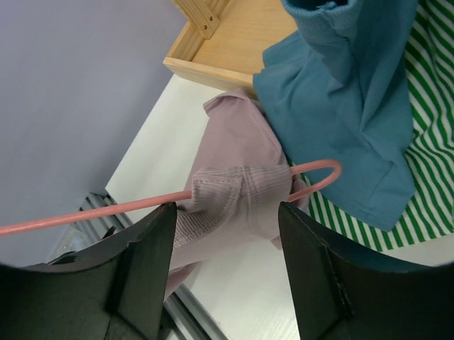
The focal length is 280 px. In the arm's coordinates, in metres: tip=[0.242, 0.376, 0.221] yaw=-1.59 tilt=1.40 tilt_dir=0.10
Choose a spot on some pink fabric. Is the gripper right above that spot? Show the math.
Pink fabric: pixel (230, 212)
Going straight down, the gripper lands at: (252, 221)
Offset right in the picture ≈ -0.005 m
Offset up in the picture ≈ 0.004 m
Picture right, in the arm's axes = (cos(yaw), sin(yaw)) = (cos(-1.59), sin(-1.59)) = (-0.019, -1.000)
Picture up, in the arm's axes = (-sin(yaw), cos(yaw)) = (1.000, -0.019)
Move = offset right * picture right + offset up * picture up = -0.005 * (-0.019, -1.000) + 0.004 * (1.000, -0.019) = (0.004, 0.005) m
Target = tip + move = (0.242, 0.376) + (0.004, 0.005) = (0.246, 0.381) m
Distance to move = sqrt(0.004^2 + 0.005^2) = 0.006 m
Lined up (within 0.02 m)? 0.006 < 0.02, so yes
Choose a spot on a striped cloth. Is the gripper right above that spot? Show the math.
Striped cloth: pixel (426, 219)
Going straight down, the gripper lands at: (252, 221)
Offset right in the picture ≈ 0.089 m
Offset up in the picture ≈ 0.029 m
Picture right, in the arm's axes = (cos(yaw), sin(yaw)) = (cos(-1.59), sin(-1.59)) = (-0.019, -1.000)
Picture up, in the arm's axes = (-sin(yaw), cos(yaw)) = (1.000, -0.019)
Move = offset right * picture right + offset up * picture up = 0.089 * (-0.019, -1.000) + 0.029 * (1.000, -0.019) = (0.027, -0.090) m
Target = tip + move = (0.242, 0.376) + (0.027, -0.090) = (0.269, 0.286) m
Distance to move = sqrt(0.027^2 + (-0.090)^2) = 0.094 m
Lined up (within 0.02 m)? 0.094 >= 0.02, so no
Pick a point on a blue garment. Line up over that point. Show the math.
Blue garment: pixel (331, 88)
Going straight down, the gripper lands at: (252, 221)
Offset right in the picture ≈ 0.051 m
Offset up in the picture ≈ 0.144 m
Picture right, in the arm's axes = (cos(yaw), sin(yaw)) = (cos(-1.59), sin(-1.59)) = (-0.019, -1.000)
Picture up, in the arm's axes = (-sin(yaw), cos(yaw)) = (1.000, -0.019)
Move = offset right * picture right + offset up * picture up = 0.051 * (-0.019, -1.000) + 0.144 * (1.000, -0.019) = (0.143, -0.054) m
Target = tip + move = (0.242, 0.376) + (0.143, -0.054) = (0.385, 0.322) m
Distance to move = sqrt(0.143^2 + (-0.054)^2) = 0.153 m
Already lined up (within 0.02 m)? 0.153 >= 0.02, so no
